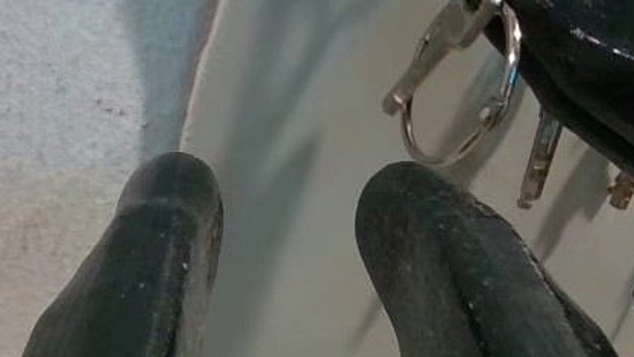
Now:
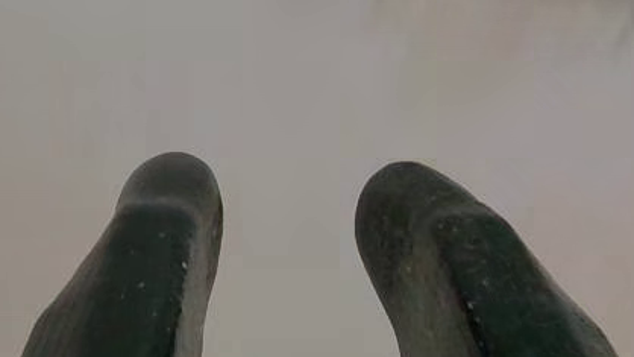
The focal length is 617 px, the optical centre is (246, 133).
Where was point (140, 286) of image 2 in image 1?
on the gripper
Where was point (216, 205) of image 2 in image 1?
on the gripper
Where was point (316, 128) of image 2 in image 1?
out of view
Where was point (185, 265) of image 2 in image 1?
on the gripper
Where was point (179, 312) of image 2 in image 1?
on the gripper
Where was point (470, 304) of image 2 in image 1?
on the gripper
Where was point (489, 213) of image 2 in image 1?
on the gripper
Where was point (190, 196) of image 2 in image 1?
on the gripper
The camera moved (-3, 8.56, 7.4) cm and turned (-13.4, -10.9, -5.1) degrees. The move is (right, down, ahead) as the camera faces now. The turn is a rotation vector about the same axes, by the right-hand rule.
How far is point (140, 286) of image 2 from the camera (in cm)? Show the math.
In image 1: it moves with the camera, so can't triangulate
Depth by eye ≈ 6.4 cm
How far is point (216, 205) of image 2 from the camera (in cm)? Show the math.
In image 1: it moves with the camera, so can't triangulate
Depth by eye ≈ 9.2 cm
